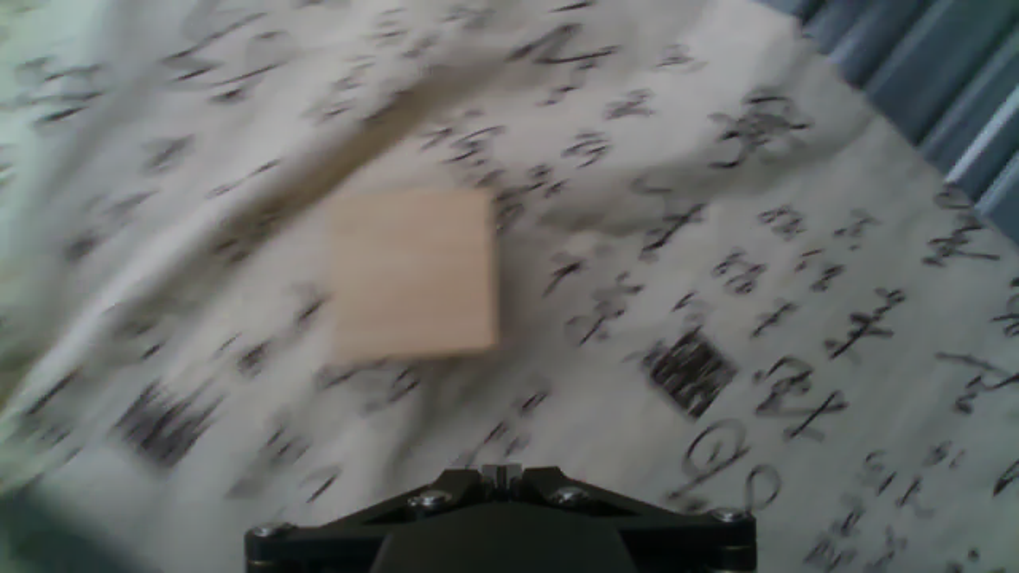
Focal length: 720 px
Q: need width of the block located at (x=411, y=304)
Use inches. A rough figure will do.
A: 2 in or so.
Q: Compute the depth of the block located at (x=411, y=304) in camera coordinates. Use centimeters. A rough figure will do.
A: Roughly 26 cm.
